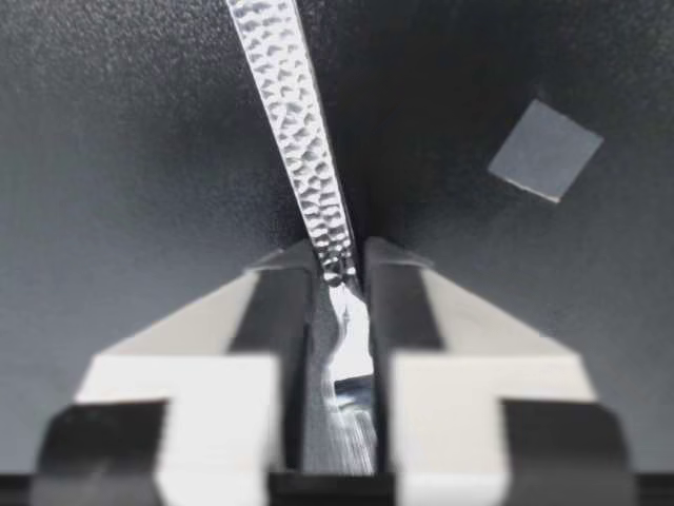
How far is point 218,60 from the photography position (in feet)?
0.455

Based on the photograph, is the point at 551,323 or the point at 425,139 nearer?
the point at 425,139

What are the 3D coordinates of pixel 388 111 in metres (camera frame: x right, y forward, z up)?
(0.012, 0.144, 0.032)

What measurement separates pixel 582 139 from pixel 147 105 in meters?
0.095

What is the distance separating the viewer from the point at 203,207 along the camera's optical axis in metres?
0.156

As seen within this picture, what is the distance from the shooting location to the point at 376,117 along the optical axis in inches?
5.68

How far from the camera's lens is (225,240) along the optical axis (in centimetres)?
16.0

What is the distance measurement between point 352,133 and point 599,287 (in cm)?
7.4

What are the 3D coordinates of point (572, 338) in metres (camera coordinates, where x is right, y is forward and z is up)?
(0.063, 0.176, -0.020)

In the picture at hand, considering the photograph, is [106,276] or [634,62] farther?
[106,276]

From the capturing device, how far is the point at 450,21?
0.441 feet

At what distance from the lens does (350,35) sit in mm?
135

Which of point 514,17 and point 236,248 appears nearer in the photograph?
point 514,17

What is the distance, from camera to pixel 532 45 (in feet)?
0.450

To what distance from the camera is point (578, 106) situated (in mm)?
145

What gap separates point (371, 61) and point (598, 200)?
0.206ft

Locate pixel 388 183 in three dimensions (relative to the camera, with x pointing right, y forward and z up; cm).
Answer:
(1.2, 15.2, 1.8)

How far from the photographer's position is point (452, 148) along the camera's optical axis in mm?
149

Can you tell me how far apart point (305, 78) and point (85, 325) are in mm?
88

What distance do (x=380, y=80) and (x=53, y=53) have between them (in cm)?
6.9

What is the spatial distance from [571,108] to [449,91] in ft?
0.090
